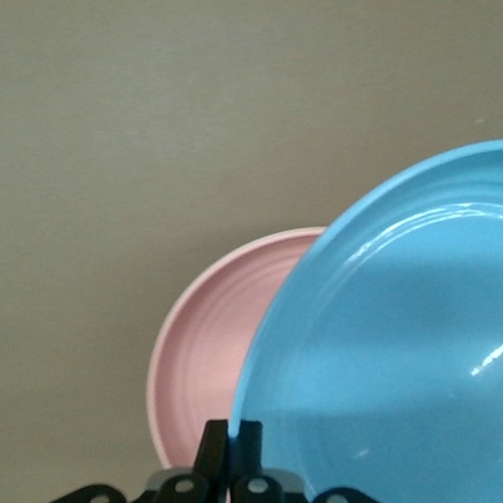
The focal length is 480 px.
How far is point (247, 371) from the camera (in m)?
0.153
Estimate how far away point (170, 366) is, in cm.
27.6
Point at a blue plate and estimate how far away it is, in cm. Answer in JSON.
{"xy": [454, 361], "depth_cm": 18.0}
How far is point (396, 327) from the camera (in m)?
0.171
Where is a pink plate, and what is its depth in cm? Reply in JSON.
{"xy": [207, 330], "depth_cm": 28.1}
